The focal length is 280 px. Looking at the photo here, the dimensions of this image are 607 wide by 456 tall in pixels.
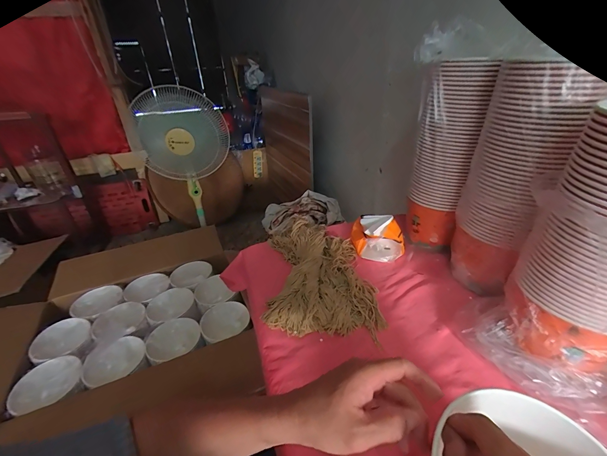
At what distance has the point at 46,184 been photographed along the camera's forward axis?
5.810ft

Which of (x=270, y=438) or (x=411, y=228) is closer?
(x=270, y=438)

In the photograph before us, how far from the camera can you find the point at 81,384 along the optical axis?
789mm

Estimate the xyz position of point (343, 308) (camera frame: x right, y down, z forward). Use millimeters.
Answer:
(77, 157, 540)

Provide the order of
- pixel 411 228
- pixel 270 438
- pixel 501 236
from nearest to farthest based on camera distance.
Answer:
1. pixel 270 438
2. pixel 501 236
3. pixel 411 228

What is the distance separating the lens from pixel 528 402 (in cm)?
26.3

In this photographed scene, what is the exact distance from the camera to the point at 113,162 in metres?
2.13

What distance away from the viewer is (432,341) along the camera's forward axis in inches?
19.78

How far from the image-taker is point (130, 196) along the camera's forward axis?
2168 millimetres

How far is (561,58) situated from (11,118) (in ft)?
7.35

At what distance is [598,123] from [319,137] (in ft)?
4.60

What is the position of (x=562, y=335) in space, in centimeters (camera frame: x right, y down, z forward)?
(35.6, 14.8, 38.2)

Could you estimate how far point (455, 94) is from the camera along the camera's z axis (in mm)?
547

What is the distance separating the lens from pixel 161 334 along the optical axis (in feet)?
3.05

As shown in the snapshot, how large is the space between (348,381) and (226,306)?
0.83 metres

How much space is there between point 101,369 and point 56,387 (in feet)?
0.34

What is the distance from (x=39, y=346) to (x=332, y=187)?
158.9 cm

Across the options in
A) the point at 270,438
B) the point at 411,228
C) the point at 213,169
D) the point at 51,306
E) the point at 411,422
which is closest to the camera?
the point at 411,422

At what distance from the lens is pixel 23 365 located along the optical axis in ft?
2.80

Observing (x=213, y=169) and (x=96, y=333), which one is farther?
(x=213, y=169)

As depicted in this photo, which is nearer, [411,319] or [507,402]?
[507,402]

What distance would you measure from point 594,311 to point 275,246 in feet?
2.00

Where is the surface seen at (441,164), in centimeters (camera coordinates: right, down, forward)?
(30.4, -13.8, 60.9)
